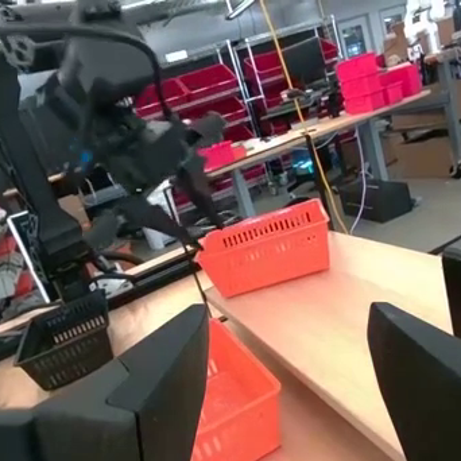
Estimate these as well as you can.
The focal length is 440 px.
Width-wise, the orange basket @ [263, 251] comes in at 8.0 cm.
